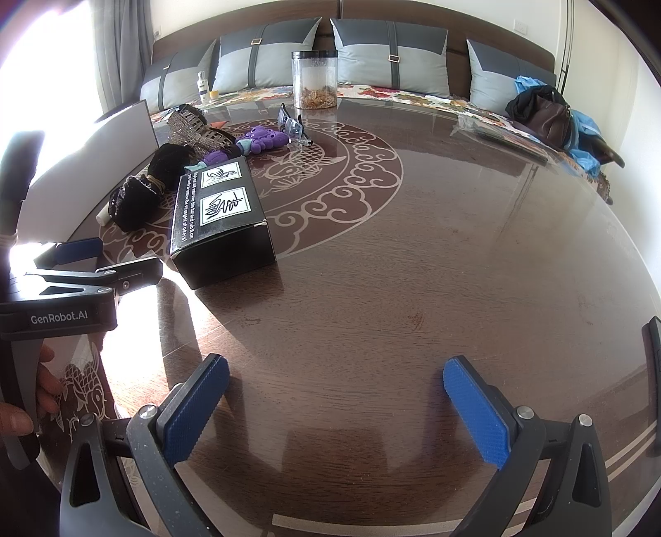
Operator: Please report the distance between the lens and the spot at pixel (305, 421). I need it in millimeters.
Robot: 98 mm
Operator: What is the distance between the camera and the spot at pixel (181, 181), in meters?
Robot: 0.159 m
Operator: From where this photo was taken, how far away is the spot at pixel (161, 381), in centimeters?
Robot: 10.4 cm
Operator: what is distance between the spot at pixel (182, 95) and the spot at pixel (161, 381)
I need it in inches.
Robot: 61.9 in
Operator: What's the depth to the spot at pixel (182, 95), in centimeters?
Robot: 92.8 cm
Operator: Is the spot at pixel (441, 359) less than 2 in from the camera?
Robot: No
